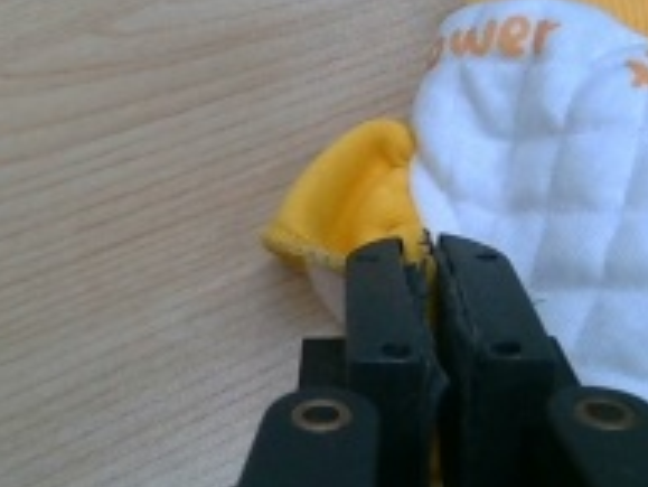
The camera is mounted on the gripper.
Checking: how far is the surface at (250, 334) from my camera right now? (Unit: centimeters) 11.6 centimeters or so.
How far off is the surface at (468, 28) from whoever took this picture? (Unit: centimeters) Estimated at 12.0 centimeters.
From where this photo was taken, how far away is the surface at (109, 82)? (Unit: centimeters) 14.1 centimeters.
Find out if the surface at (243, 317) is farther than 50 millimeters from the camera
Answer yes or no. yes
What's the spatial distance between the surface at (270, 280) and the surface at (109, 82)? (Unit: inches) I'd say 2.1 inches.
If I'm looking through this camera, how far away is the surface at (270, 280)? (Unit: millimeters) Maybe 120 millimeters.
